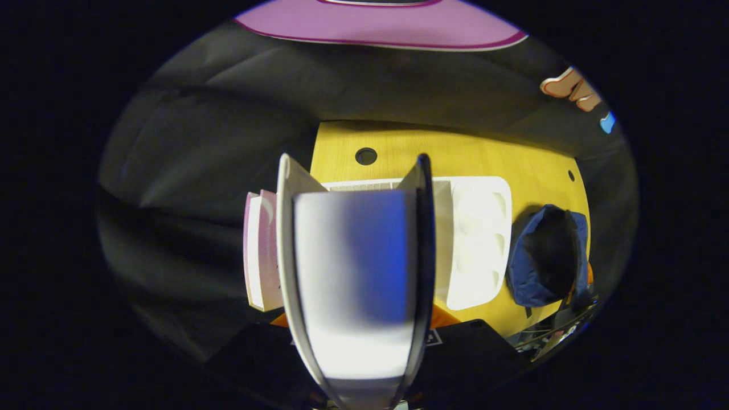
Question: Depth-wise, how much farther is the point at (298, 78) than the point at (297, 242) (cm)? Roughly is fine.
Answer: roughly 13 centimetres

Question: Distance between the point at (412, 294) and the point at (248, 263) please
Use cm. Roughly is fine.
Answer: roughly 18 centimetres

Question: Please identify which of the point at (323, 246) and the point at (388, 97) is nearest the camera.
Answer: the point at (323, 246)

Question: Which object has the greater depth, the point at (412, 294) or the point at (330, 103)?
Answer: the point at (330, 103)

